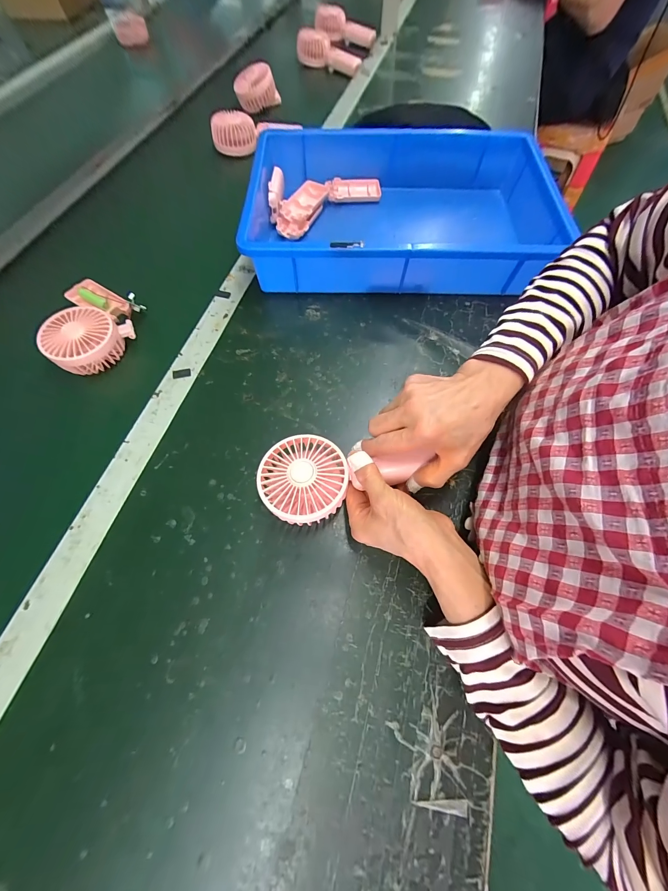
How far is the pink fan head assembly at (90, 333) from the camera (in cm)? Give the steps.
Edges: (133, 293), (75, 374)
Real size ≈ 13.8 cm
Size in pixels = √((133 - 75)² + (374 - 293)²) = 100 px
Focal length ≈ 300 px
Distance from the camera = focal length · real size / size in pixels = 300 · 13.8 / 100 = 41.4 cm
